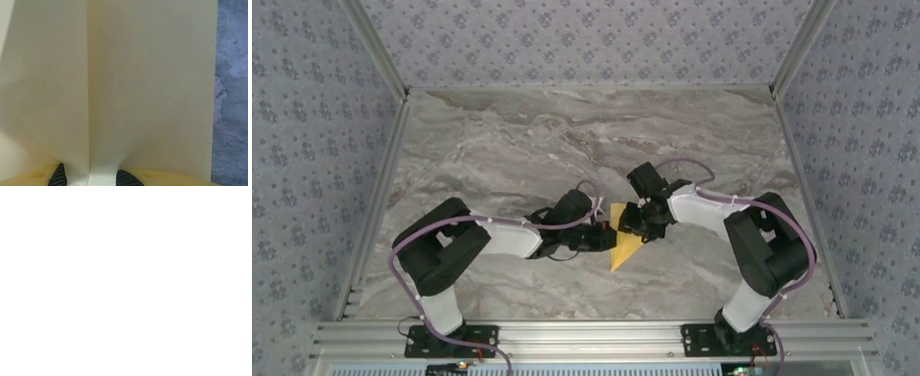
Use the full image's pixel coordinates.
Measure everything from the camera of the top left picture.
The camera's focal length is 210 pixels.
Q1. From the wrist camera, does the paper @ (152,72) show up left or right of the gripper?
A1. Pretty sure it's right.

